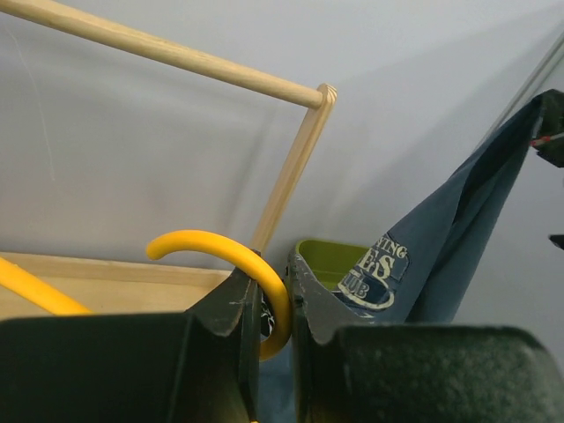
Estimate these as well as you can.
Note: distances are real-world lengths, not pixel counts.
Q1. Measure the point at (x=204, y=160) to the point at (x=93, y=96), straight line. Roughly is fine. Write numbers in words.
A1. Twenty-three centimetres

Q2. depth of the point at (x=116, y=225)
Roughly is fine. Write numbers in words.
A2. Seventy-five centimetres

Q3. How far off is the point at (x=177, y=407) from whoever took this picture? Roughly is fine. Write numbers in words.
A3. Four centimetres

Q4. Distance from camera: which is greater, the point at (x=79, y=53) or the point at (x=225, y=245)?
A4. The point at (x=79, y=53)

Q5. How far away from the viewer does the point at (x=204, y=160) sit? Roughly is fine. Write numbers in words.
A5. Seventy-one centimetres

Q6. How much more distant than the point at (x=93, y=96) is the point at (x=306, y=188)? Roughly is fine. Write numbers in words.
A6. Twenty-seven centimetres

